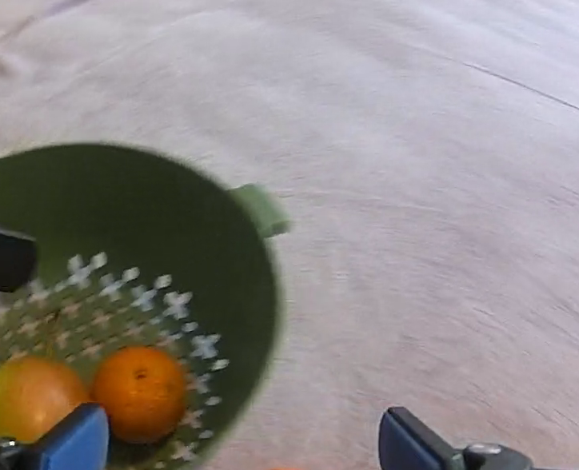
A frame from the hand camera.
### Would the spot at (9, 74) be farther from the viewpoint than the spot at (309, 412)?
yes

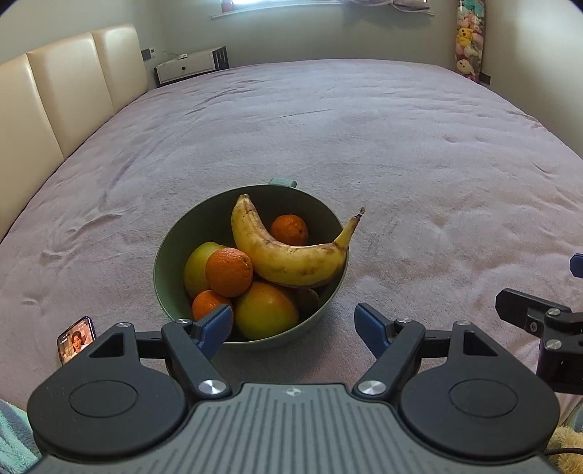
### Would the spot at (396, 206) be farther from the viewpoint than the spot at (441, 286)?
yes

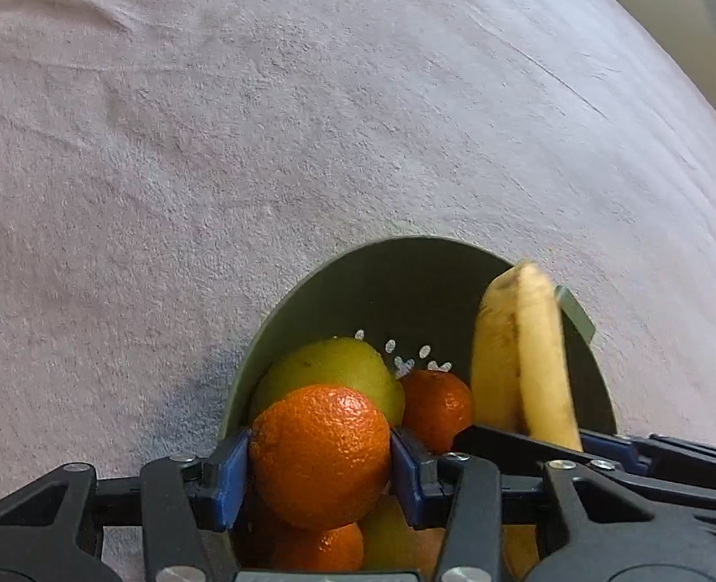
### Would the spot at (701, 538) be farther from the viewpoint than the spot at (35, 118)?
no

